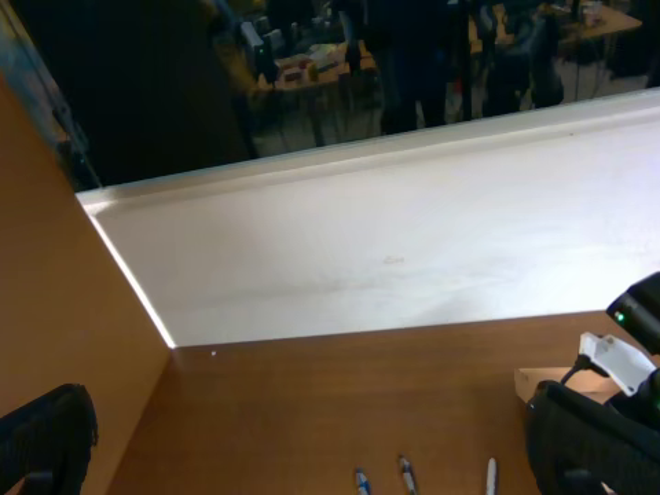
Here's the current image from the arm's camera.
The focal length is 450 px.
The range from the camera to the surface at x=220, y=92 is 30.7 inches.
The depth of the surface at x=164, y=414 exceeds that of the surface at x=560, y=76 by 5.2 inches.
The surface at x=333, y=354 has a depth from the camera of 35.2 inches.
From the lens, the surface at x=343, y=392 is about 31.9 inches away.
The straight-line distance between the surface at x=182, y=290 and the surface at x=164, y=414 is 9.5 inches.
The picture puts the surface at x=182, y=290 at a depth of 35.6 inches.
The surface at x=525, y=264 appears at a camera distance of 31.5 inches.
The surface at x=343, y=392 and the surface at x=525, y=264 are 15.7 inches apart.
